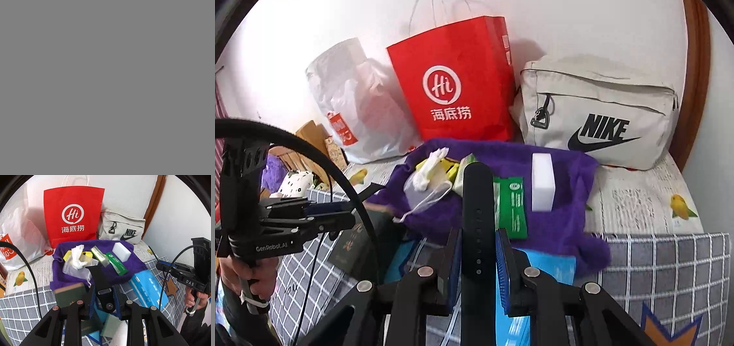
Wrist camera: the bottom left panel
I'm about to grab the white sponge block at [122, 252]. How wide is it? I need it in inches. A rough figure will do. About 2 inches.
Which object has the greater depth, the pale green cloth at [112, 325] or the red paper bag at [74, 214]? The red paper bag.
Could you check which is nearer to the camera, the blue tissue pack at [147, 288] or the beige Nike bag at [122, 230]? The blue tissue pack.
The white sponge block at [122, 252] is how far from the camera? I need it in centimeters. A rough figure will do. About 34 centimeters.
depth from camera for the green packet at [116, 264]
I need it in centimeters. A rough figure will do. About 33 centimeters.
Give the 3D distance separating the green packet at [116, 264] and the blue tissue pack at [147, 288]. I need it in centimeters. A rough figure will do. About 15 centimeters.
